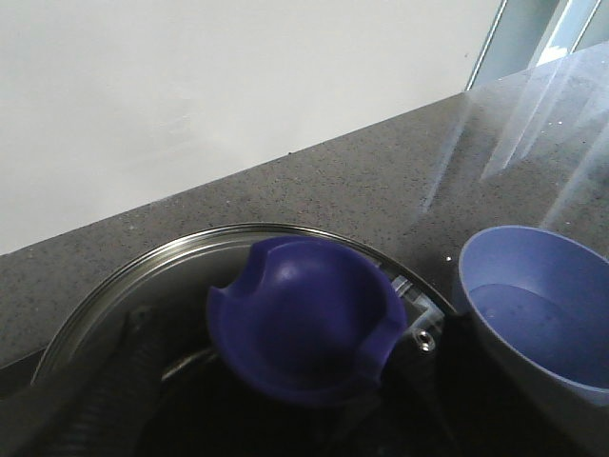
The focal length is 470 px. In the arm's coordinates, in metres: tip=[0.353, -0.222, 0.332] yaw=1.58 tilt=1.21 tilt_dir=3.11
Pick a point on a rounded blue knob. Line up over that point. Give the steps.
Rounded blue knob: at (304, 319)
Going straight down, the gripper lands at: (292, 380)
Gap right in the picture ≈ 0.003 m
Gap up in the picture ≈ 0.021 m
Picture right, in the arm's axes = (cos(yaw), sin(yaw)) = (cos(1.58), sin(1.58)) = (-0.009, 1.000)
Picture up, in the arm's axes = (-sin(yaw), cos(yaw)) = (-1.000, -0.009)
Move = gap right × picture right + gap up × picture up = 0.003 × (-0.009, 1.000) + 0.021 × (-1.000, -0.009) = (-0.021, 0.003) m
Goal = tip + move = (0.353, -0.222) + (-0.021, 0.003) = (0.332, -0.219) m
Distance to move = √((-0.021)² + 0.003²) = 0.021 m
Lined up already (within 0.02 m)? 0.021 ≥ 0.02, so no
